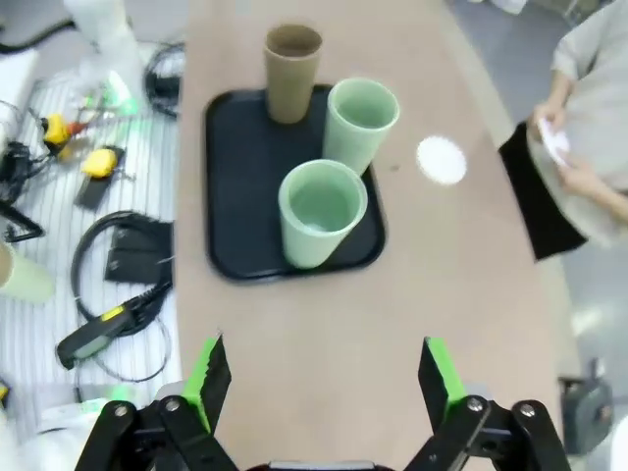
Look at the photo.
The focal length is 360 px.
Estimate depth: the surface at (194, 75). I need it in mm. Somewhere near 588 millimeters.
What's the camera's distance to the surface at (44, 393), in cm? About 49.6 centimeters from the camera.
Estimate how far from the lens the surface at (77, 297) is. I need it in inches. I'd say 22.2 inches.
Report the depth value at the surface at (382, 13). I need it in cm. 70.8 centimeters, roughly.
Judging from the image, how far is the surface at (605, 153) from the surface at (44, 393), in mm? approx 1182 millimeters
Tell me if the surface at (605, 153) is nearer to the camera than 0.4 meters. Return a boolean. False
